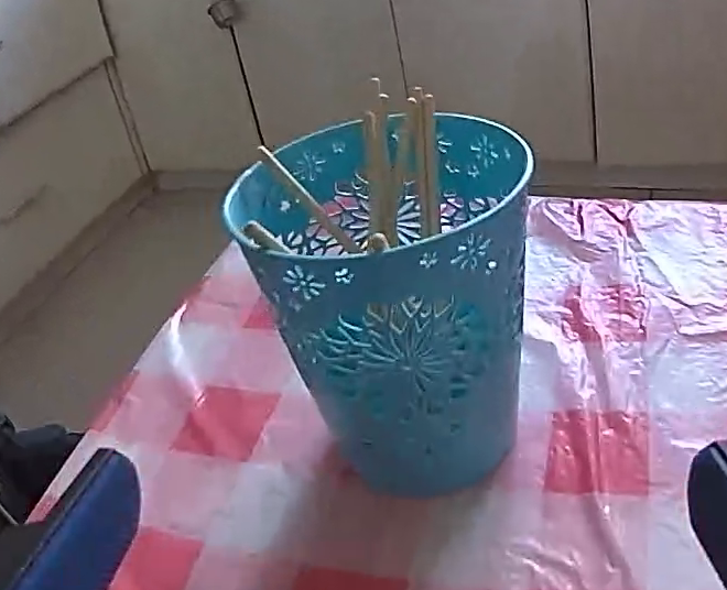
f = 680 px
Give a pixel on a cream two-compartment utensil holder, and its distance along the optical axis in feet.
This image doesn't seem to have a cream two-compartment utensil holder in it.

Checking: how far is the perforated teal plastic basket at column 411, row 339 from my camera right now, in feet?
0.9 feet

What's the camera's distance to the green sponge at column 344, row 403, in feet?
I can't spot any green sponge.

